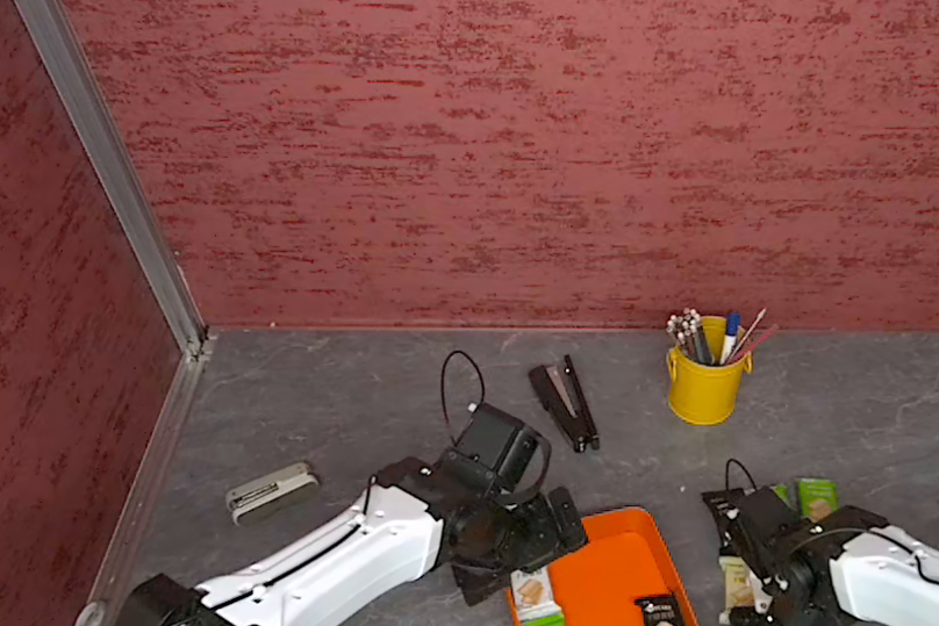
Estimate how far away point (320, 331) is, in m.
1.238
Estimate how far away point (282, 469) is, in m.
1.048
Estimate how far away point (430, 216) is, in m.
1.109
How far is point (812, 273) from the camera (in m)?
1.191
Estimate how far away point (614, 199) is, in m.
1.092
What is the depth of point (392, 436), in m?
1.117
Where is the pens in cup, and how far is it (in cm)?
(723, 337), 109.7 cm
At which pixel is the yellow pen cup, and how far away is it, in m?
(703, 394), 1.113 m
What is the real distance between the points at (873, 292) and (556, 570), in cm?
62.4
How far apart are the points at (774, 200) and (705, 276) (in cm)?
14.9
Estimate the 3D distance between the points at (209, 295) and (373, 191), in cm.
32.4
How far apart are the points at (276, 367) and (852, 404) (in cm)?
81.1
